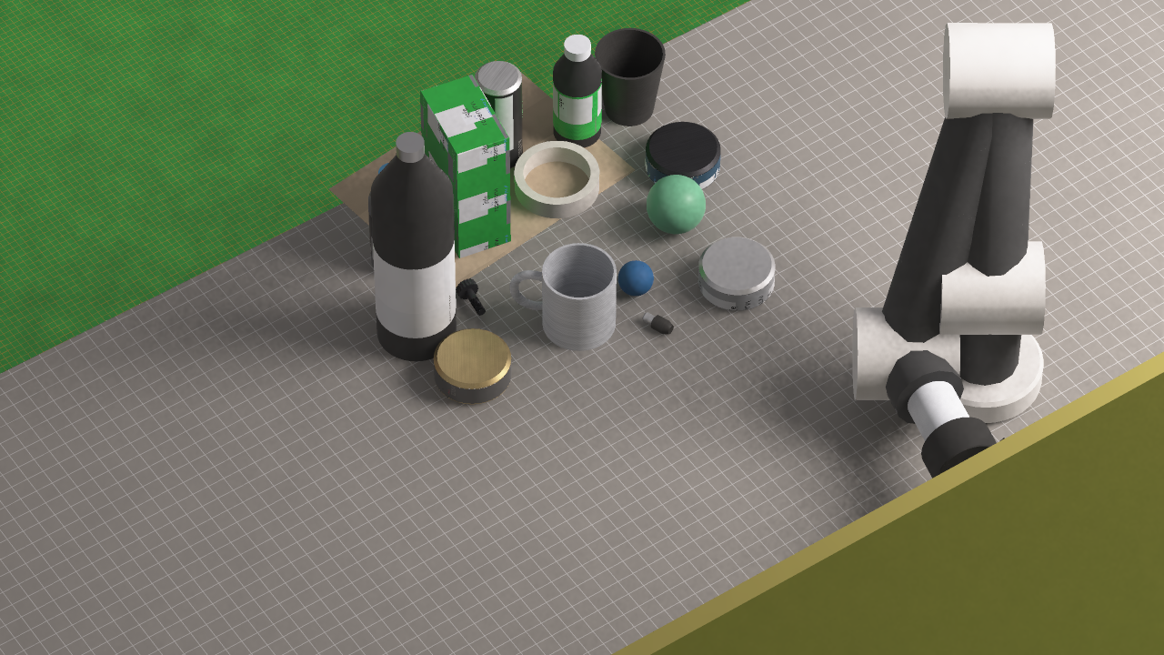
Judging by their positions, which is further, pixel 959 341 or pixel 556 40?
pixel 556 40

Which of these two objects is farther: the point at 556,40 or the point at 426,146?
the point at 556,40

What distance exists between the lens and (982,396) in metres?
5.404

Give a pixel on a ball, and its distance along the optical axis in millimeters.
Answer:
[676,204], 5548 millimeters

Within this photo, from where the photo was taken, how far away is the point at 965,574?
15.723 feet

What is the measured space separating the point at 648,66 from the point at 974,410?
0.599 meters

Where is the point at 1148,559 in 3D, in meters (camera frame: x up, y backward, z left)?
(-0.232, -4.997, -0.567)

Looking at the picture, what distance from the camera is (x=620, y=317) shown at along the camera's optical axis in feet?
18.109

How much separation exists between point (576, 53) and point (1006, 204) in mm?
577

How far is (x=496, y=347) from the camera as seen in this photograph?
17.867ft

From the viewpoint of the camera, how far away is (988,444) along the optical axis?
5240 mm

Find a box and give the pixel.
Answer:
[470, 161]

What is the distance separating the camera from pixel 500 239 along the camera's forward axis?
18.302 ft

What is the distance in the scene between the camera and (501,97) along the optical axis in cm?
555.8

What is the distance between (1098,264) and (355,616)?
0.952 meters

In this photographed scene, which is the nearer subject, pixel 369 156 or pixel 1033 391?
pixel 1033 391

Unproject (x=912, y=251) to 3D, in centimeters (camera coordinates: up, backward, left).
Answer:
(8.1, -530.8, -35.2)

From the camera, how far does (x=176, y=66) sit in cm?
677.8

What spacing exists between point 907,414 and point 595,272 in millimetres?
400
